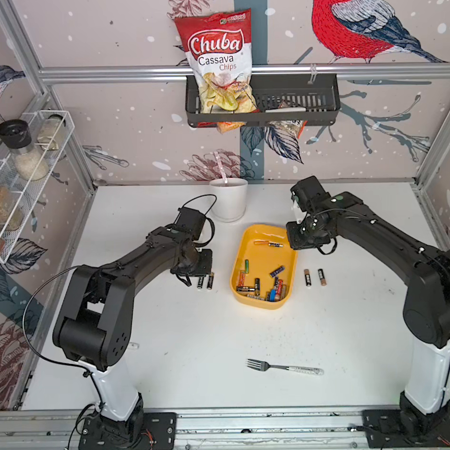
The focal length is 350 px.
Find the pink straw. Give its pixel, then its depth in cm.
(222, 171), 110.0 cm
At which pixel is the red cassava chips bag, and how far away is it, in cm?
(223, 70), 86.0 cm
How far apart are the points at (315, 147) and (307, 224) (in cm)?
49.8
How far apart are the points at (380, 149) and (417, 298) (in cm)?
81.3
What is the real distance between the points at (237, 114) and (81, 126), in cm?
53.8
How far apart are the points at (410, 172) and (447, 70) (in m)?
0.389
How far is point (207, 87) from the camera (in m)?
0.898
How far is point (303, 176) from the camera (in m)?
1.266
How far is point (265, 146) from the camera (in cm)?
119.4
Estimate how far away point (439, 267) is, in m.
0.546
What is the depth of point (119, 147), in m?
1.179
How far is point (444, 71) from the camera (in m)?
0.962
